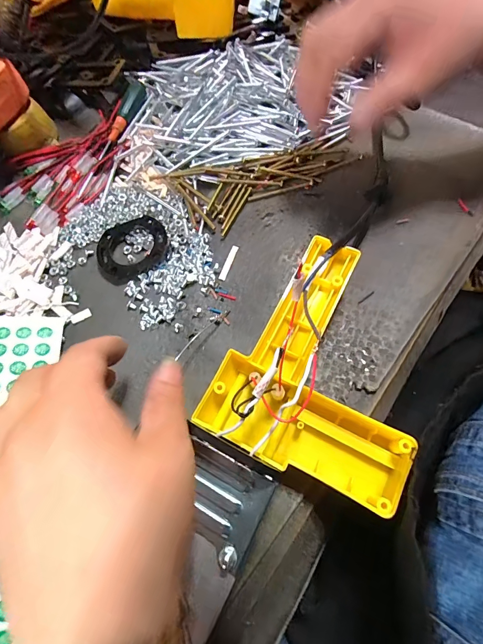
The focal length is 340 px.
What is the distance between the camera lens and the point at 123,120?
328 millimetres

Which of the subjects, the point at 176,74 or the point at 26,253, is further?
the point at 176,74

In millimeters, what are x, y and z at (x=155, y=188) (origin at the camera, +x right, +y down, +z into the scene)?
(-75, -117, 300)

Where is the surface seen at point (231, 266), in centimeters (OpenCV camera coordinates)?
(-0.8, -4.3, 26.6)

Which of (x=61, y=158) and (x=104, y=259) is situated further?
(x=61, y=158)

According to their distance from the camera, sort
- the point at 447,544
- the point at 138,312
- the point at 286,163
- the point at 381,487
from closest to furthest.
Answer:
1. the point at 447,544
2. the point at 381,487
3. the point at 138,312
4. the point at 286,163

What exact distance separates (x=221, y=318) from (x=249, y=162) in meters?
0.152

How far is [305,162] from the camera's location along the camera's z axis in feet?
0.981

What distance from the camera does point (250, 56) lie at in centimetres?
34.1

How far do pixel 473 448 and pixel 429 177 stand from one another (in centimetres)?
24.8

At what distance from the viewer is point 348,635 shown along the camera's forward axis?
23.1cm

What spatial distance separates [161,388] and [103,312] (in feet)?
0.374

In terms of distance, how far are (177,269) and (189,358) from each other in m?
0.074

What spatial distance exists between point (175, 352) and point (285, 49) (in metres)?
0.335

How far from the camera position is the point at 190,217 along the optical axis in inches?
11.39

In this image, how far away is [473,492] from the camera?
0.457 feet

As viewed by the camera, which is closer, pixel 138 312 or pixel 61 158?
pixel 138 312

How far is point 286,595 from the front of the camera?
19.8cm

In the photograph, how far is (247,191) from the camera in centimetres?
29.4

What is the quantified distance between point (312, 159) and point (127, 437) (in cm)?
27.2

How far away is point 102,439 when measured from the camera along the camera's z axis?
12.8cm

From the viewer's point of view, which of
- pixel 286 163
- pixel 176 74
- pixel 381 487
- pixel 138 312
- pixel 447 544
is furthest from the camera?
pixel 176 74

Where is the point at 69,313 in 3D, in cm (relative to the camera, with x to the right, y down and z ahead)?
(-13.1, -0.6, 25.9)
